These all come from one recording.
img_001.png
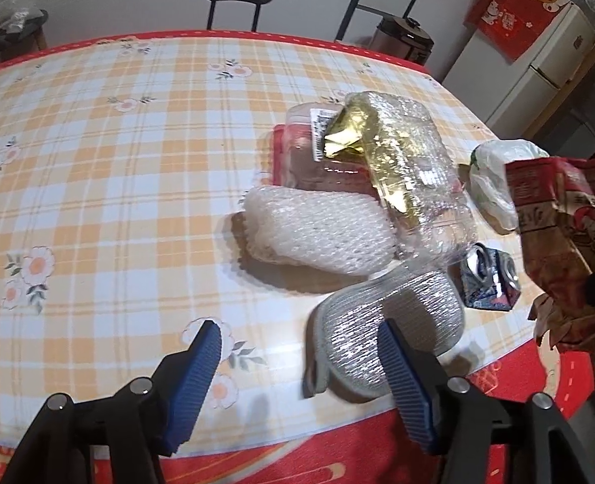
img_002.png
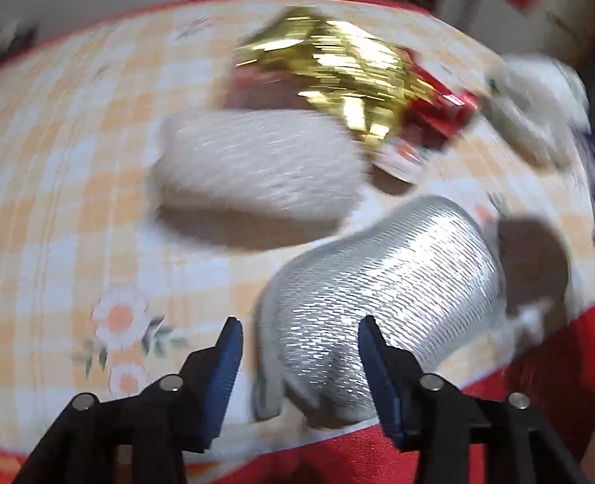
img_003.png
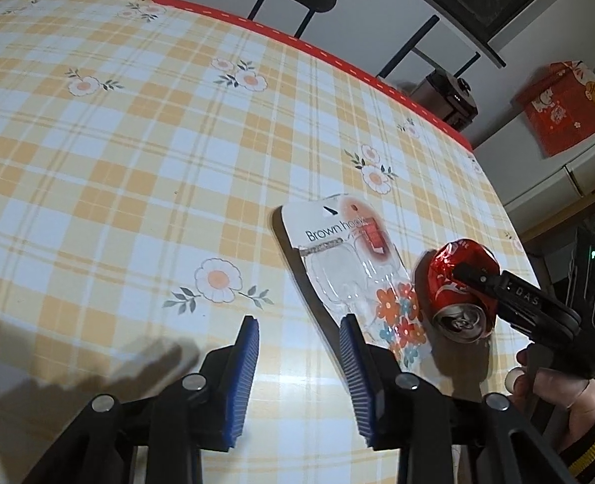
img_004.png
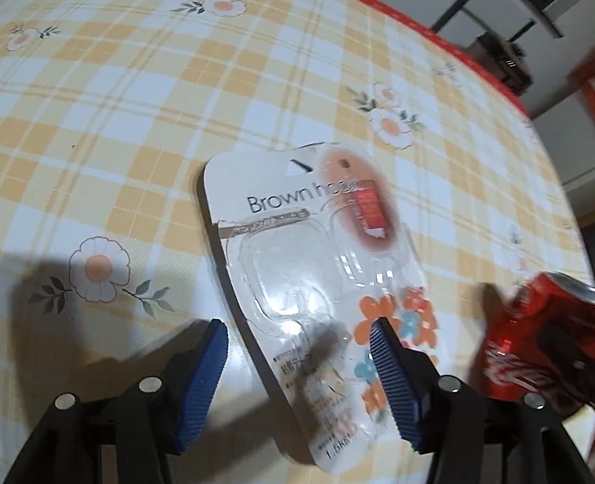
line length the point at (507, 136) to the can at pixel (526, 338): 27.4 centimeters.
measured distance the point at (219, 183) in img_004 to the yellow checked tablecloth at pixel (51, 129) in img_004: 10.8 centimeters.
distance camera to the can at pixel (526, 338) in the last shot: 15.0 centimeters.
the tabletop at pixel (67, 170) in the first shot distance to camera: 25.2 centimeters.
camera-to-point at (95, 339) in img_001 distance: 18.9 centimeters.
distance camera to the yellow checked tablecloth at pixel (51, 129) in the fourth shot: 12.1 centimeters.
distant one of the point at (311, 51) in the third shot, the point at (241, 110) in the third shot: The point at (311, 51) in the third shot.
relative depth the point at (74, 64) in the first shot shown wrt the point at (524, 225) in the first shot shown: 20.2 centimeters.
